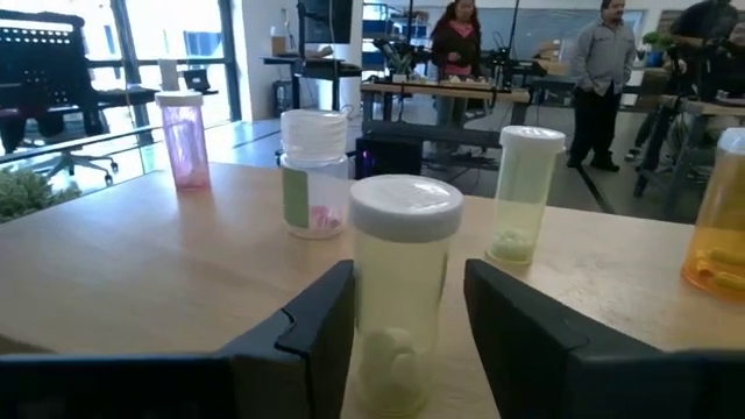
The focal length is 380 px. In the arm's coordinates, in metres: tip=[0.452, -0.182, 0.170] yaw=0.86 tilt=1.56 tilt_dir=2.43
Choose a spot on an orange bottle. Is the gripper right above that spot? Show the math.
Orange bottle: pixel (716, 233)
Spot straight below the gripper: (413, 362)
Offset right in the image ≈ 0.135 m
Offset up in the image ≈ 0.052 m
Image right, in the arm's axes = (cos(yaw), sin(yaw)) = (cos(0.86), sin(0.86)) = (0.652, 0.758)
Image up, in the arm's axes = (-sin(yaw), cos(yaw)) = (-0.758, 0.652)
Move = offset right × image right + offset up × image up = 0.135 × (0.652, 0.758) + 0.052 × (-0.758, 0.652) = (0.049, 0.136) m
Goal = tip + move = (0.452, -0.182) + (0.049, 0.136) = (0.501, -0.046) m
Length of the move = √(0.049² + 0.136²) = 0.145 m
Lined up (within 0.02 m)? 0.145 ≥ 0.02, so no
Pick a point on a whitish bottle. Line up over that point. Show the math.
Whitish bottle: pixel (314, 175)
Spot straight below the gripper: (413, 362)
Offset right in the image ≈ -0.042 m
Offset up in the image ≈ 0.081 m
Image right, in the arm's axes = (cos(yaw), sin(yaw)) = (cos(0.86), sin(0.86)) = (0.652, 0.758)
Image up, in the arm's axes = (-sin(yaw), cos(yaw)) = (-0.758, 0.652)
Move = offset right × image right + offset up × image up = -0.042 × (0.652, 0.758) + 0.081 × (-0.758, 0.652) = (-0.089, 0.021) m
Goal = tip + move = (0.452, -0.182) + (-0.089, 0.021) = (0.363, -0.161) m
Length of the move = √((-0.089)² + 0.021²) = 0.091 m
Already lined up (within 0.02 m)? 0.091 ≥ 0.02, so no
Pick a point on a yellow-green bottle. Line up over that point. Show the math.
Yellow-green bottle: pixel (405, 210)
Spot straight below the gripper: (413, 362)
Offset right in the image ≈ -0.006 m
Offset up in the image ≈ -0.021 m (measured in the arm's xy plane; from this camera angle, the point appears above the landing spot)
Image right, in the arm's axes = (cos(yaw), sin(yaw)) = (cos(0.86), sin(0.86)) = (0.652, 0.758)
Image up, in the arm's axes = (-sin(yaw), cos(yaw)) = (-0.758, 0.652)
Move = offset right × image right + offset up × image up = -0.006 × (0.652, 0.758) + (-0.021) × (-0.758, 0.652) = (0.012, -0.018) m
Goal = tip + move = (0.452, -0.182) + (0.012, -0.018) = (0.464, -0.200) m
Length of the move = √(0.012² + (-0.018)²) = 0.022 m
Already lined up (within 0.02 m)? 0.022 ≥ 0.02, so no
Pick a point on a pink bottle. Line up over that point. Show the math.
Pink bottle: pixel (186, 140)
Spot straight below the gripper: (413, 362)
Offset right in the image ≈ -0.136 m
Offset up in the image ≈ 0.149 m
Image right, in the arm's axes = (cos(yaw), sin(yaw)) = (cos(0.86), sin(0.86)) = (0.652, 0.758)
Image up, in the arm's axes = (-sin(yaw), cos(yaw)) = (-0.758, 0.652)
Move = offset right × image right + offset up × image up = -0.136 × (0.652, 0.758) + 0.149 × (-0.758, 0.652) = (-0.202, -0.006) m
Goal = tip + move = (0.452, -0.182) + (-0.202, -0.006) = (0.250, -0.188) m
Length of the move = √((-0.202)² + (-0.006)²) = 0.202 m
Already lined up (within 0.02 m)? 0.202 ≥ 0.02, so no
